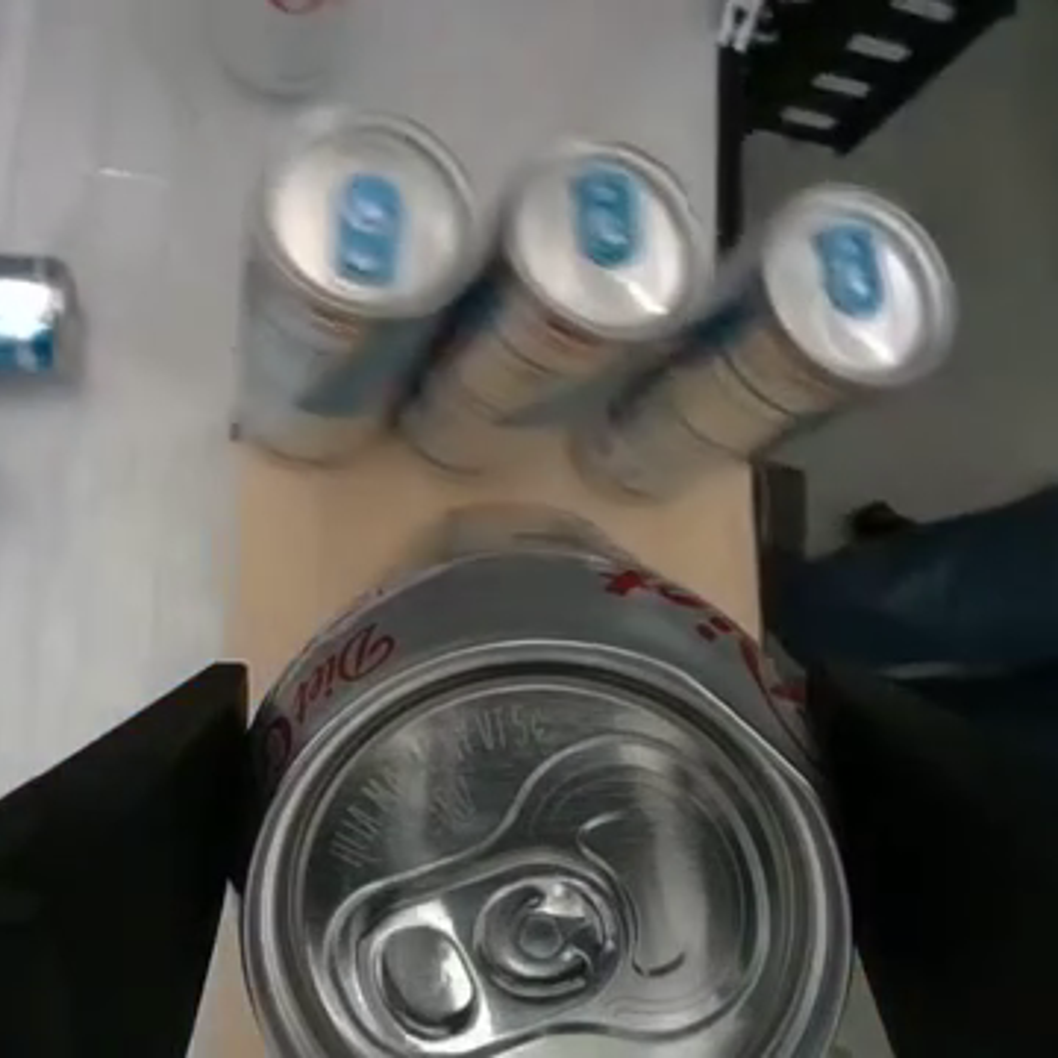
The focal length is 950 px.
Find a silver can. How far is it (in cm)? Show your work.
Position in the image: (539, 839)
Opposite edges: (260, 783), (818, 783)
Apparent size = 818 - 260 = 558 px
Actual size ≈ 4.9 cm
Depth = focal length × actual size / apparent size = 950 × 4.9 / 558 = 8.3 cm
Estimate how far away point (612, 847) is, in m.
0.081
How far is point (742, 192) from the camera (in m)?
0.576
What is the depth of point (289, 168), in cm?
20.7
